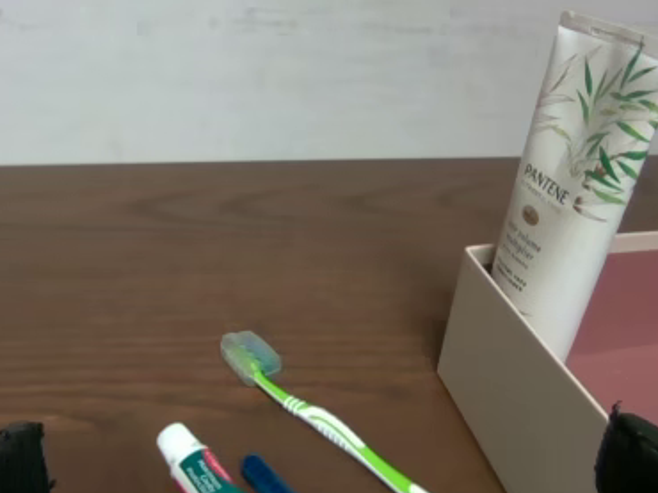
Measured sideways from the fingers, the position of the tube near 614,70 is 4.7 inches right.
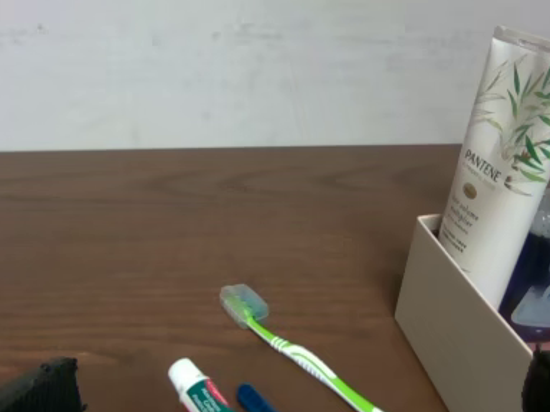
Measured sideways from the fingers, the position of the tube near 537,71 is 4.7 inches right.
